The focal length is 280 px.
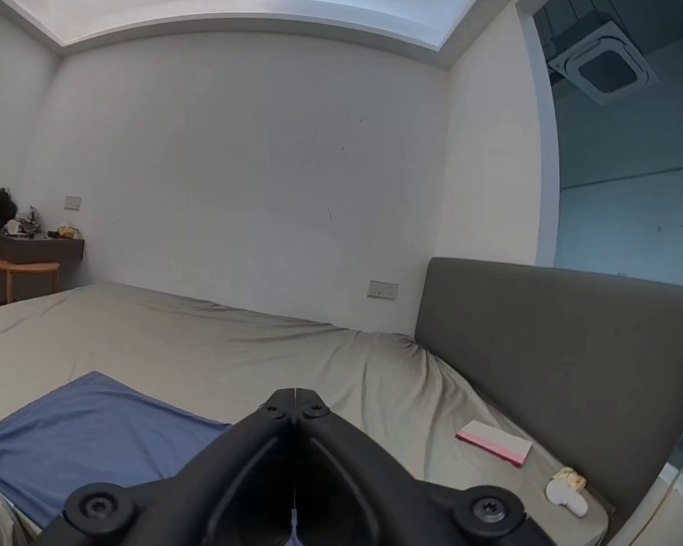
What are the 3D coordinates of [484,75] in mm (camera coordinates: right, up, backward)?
(834, 1070, -1206)

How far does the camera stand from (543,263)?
890 mm

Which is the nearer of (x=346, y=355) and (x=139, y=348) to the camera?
(x=139, y=348)

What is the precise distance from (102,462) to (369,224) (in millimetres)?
1577

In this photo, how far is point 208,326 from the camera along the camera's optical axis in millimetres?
1148

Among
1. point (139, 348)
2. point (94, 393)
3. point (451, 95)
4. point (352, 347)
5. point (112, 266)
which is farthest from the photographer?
point (451, 95)

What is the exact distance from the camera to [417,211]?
5.466ft

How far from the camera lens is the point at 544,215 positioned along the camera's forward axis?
881 mm

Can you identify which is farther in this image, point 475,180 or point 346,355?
point 475,180

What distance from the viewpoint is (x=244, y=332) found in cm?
118.0

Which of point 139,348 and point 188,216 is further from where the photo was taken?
point 188,216

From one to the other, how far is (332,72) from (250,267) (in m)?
1.343

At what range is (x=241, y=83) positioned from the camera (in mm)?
1440

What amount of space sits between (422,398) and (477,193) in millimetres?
998

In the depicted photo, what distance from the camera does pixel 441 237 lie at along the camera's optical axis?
65.03 inches

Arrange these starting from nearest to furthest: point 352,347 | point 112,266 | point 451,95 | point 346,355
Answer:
point 346,355
point 352,347
point 112,266
point 451,95

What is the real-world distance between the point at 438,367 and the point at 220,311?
1.123m

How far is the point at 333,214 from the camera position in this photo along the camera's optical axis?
1.595m

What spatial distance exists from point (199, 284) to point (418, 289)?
1317 millimetres

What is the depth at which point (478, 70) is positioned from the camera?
4.117ft

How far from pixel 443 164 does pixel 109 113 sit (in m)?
2.299

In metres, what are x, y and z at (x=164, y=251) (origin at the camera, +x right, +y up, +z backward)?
(-1.052, 0.132, -1.464)

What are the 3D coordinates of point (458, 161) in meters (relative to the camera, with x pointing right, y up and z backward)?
(0.704, 0.645, -1.517)
